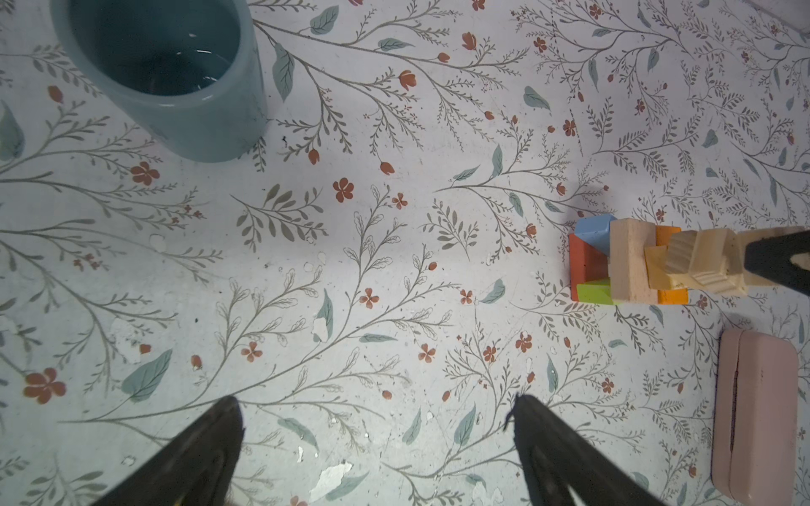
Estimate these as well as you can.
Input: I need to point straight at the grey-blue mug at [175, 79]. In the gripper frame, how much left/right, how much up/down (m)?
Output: Left 0.130 metres, up 0.098 metres.
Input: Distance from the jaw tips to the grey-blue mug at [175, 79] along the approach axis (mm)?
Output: 152 millimetres.
